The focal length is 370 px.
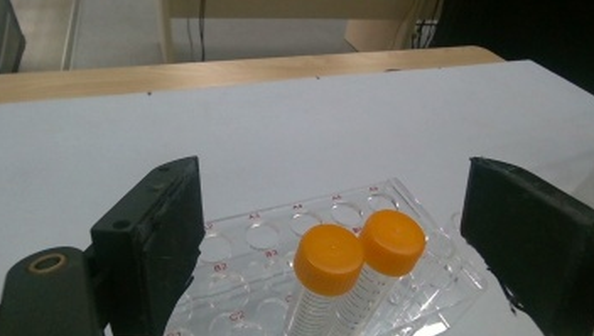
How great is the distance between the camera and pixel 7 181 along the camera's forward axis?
0.271 m

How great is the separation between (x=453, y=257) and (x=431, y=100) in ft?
1.042

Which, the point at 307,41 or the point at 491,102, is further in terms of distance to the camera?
the point at 307,41

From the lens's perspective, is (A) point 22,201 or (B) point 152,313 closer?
(B) point 152,313

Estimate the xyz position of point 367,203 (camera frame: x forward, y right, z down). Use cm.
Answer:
(20.5, 3.9, 2.0)

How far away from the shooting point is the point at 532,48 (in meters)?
1.134

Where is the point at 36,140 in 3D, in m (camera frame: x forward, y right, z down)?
(0.308, -0.221, -0.023)

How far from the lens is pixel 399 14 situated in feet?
5.747

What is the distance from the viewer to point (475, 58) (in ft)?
2.084

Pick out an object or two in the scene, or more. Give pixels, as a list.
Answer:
- clear plastic tube rack [309,250]

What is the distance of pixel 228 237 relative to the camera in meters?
0.175

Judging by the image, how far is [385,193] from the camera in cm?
21.3

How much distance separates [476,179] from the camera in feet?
0.316

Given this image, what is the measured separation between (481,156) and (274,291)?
0.309 meters

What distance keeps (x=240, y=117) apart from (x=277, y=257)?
23.1 cm

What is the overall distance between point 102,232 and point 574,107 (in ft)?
1.986

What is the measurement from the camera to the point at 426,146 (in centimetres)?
38.0

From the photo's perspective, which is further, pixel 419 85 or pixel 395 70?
pixel 395 70
